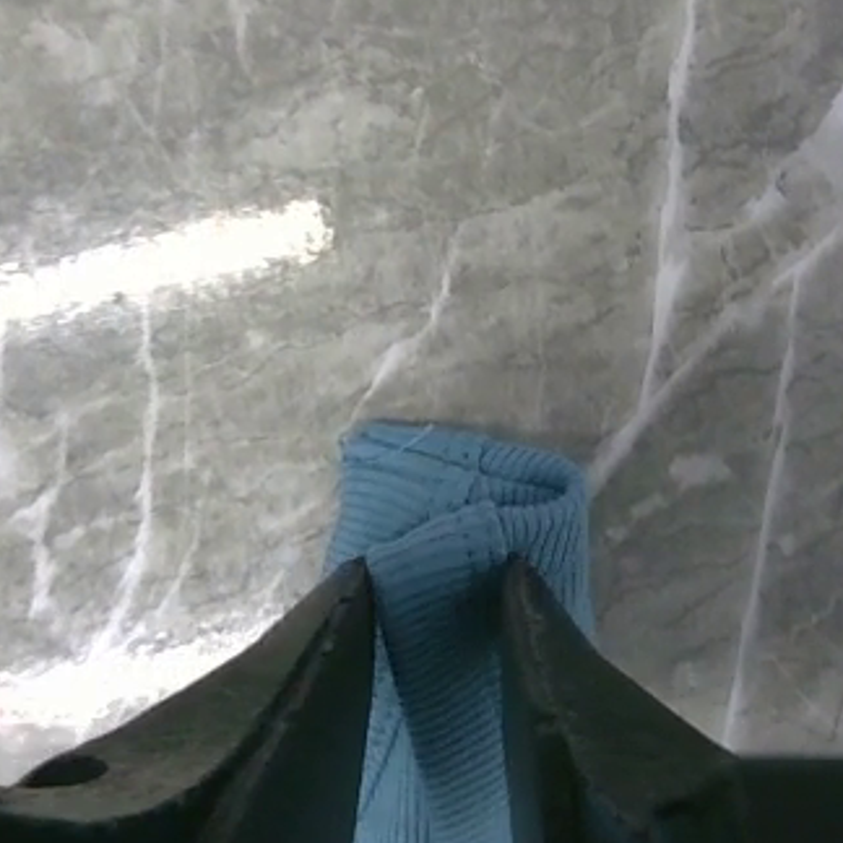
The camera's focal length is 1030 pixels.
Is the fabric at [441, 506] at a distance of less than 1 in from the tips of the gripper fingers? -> Yes.
